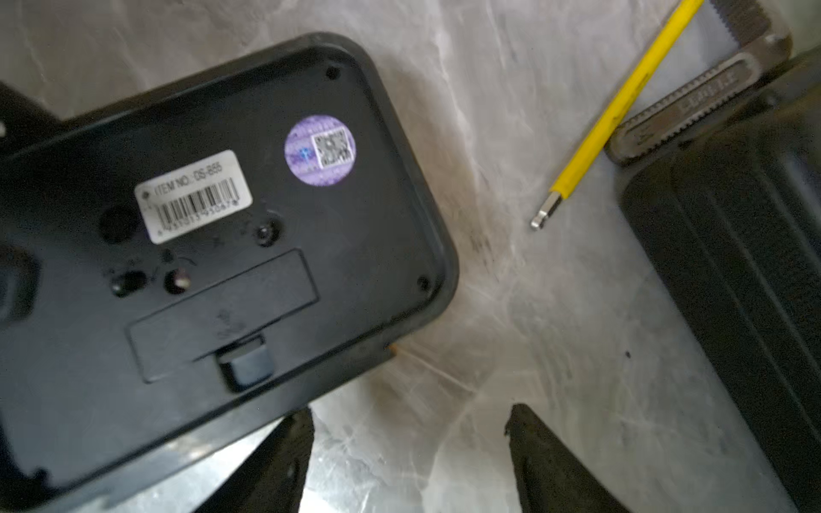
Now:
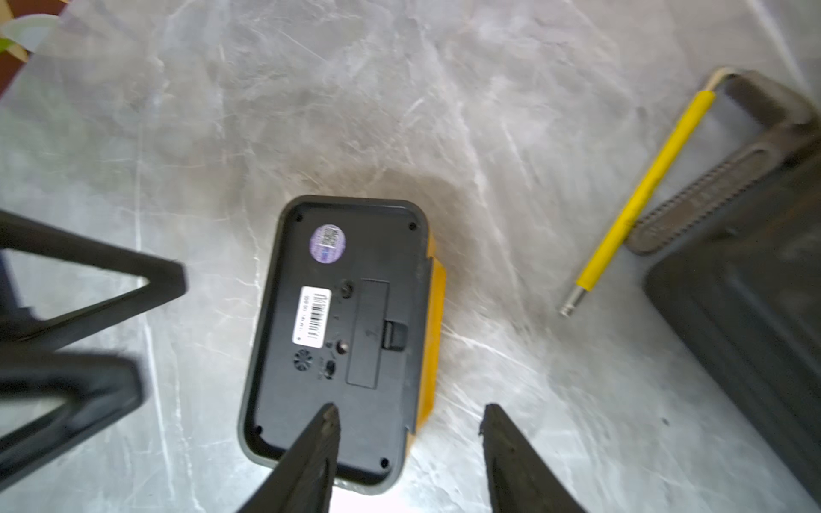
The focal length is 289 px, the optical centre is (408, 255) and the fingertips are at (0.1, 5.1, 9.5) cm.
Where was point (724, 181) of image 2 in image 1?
[709, 88]
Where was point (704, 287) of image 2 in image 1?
[734, 169]
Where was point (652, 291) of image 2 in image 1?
[629, 205]
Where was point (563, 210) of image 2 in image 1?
[542, 99]
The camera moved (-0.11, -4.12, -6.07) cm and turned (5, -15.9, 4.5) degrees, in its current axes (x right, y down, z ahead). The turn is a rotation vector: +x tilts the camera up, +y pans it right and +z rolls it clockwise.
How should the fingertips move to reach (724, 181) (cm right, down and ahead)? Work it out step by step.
Match in image 1: (709, 88)
Lens distortion: small
With the camera's turn undone = (709, 88) rotated by (-5, 15.9, -4.5) degrees = (896, 22)
Shift in x = 896 - 724 = 172 px
Pixels from centre = 896 - 408 = 488 px
Depth = (focal length * move right - pixels from centre * move ahead) / shift = (289 * (-0.11) - 488 * (-6.07)) / 172 = (-31.79 - (-2962.16)) / 172 = 2930.37 / 172 = 17.0 cm
Right of the camera ≈ 18.7 cm
Down from the camera ≈ -4.1 cm
From the fingertips = (right, down, depth) - fingertips = (18.7, -4.1, 17.0) - (0.1, 5.1, 9.5) = (18.6, -9.2, 7.5) cm
Would the fingertips close on that exact spot? no
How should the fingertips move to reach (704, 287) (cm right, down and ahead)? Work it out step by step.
Match in image 1: (734, 169)
Lens distortion: small
With the camera's turn undone = (734, 169) rotated by (-5, 15.9, -4.5) degrees = (975, 119)
Shift in x = 975 - 704 = 271 px
Pixels from centre = 975 - 408 = 567 px
Depth = (focal length * move right - pixels from centre * move ahead) / shift = (289 * (-0.11) - 567 * (-6.07)) / 271 = (-31.79 - (-3441.69)) / 271 = 3409.9 / 271 = 12.6 cm
Right of the camera = (x - centre x) * depth / focal length = (704 - 408) * 12.6 / 289 = 12.9 cm
Down from the camera = (y - centre y) * depth / focal length = (287 - 255) * 12.6 / 289 = 1.4 cm
From the fingertips = (right, down, depth) - fingertips = (12.9, 1.4, 12.6) - (0.1, 5.1, 9.5) = (12.8, -3.7, 3.1) cm
Would the fingertips close on that exact spot? no
